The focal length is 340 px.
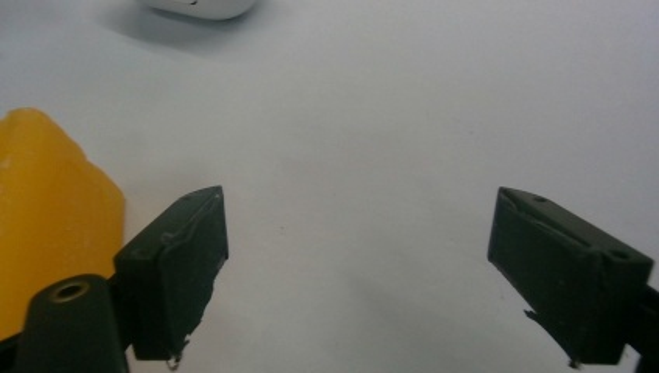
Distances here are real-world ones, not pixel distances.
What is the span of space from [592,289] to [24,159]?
167 millimetres

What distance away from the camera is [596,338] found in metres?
0.065

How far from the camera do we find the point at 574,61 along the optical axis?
235mm

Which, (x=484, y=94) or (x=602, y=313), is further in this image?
(x=484, y=94)

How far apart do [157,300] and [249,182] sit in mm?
125

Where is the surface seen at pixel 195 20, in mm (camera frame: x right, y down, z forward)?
(-111, -137, 278)

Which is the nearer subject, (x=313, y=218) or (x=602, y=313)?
(x=602, y=313)

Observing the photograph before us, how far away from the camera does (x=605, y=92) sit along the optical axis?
0.711 feet

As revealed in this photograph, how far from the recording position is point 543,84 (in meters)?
0.223

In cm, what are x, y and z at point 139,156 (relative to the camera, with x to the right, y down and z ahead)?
(-11.4, -1.8, 20.2)

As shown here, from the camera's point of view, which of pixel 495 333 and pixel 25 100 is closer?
pixel 495 333

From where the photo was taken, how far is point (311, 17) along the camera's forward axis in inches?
10.82

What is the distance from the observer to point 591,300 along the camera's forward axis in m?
0.063

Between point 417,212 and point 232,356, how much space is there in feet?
0.355

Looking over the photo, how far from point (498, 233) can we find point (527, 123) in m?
0.147

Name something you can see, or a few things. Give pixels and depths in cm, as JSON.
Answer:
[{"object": "orange block", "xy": [48, 226], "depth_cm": 11.9}]

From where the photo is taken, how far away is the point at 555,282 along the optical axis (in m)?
0.071

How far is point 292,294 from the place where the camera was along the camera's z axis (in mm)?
153
